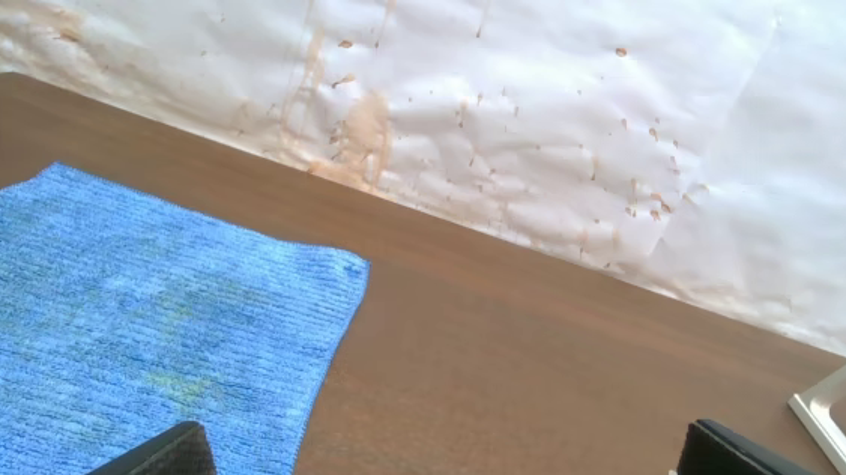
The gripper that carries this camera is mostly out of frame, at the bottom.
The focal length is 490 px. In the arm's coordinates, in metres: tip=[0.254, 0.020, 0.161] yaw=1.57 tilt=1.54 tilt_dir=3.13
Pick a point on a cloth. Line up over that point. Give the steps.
Cloth: pixel (129, 346)
Going straight down, the gripper lands: below the image
Error right in the image ≈ -0.152 m
Error up in the image ≈ 0.160 m
Image right, in the arm's axes = (cos(yaw), sin(yaw)) = (cos(1.57), sin(1.57)) = (0.001, 1.000)
Image up, in the arm's axes = (-sin(yaw), cos(yaw)) = (-1.000, 0.001)
Move = error right · image right + error up · image up = -0.152 · (0.001, 1.000) + 0.160 · (-1.000, 0.001) = (-0.160, -0.152) m
New position = tip + move = (0.254, 0.020) + (-0.160, -0.152) = (0.094, -0.132) m
Length of the move = √((-0.160)² + (-0.152)²) = 0.221 m
Already lined up (within 0.02 m)? 0.221 ≥ 0.02, so no
